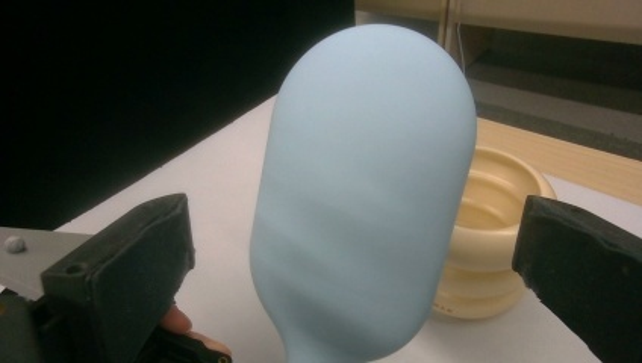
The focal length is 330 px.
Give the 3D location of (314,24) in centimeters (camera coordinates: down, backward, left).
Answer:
(-69.6, -145.8, 2.8)

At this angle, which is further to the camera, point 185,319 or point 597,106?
point 597,106

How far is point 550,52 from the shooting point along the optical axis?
1.92 meters

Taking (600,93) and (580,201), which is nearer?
(580,201)

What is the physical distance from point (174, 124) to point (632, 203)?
1254 millimetres

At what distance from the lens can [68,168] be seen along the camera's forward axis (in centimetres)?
93.7

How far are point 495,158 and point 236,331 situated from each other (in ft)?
0.81

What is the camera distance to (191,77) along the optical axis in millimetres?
1201

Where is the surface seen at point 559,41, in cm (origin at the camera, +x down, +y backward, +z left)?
(-84.9, -197.9, -144.8)

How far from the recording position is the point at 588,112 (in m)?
1.48

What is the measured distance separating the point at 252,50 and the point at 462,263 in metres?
1.33

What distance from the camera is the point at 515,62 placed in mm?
1884

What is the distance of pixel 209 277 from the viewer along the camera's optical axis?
1.034 ft

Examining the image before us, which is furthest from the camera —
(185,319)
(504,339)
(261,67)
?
(261,67)

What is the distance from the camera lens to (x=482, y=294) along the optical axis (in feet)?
0.70

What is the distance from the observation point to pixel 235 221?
365 millimetres

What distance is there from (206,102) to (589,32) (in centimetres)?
154.6
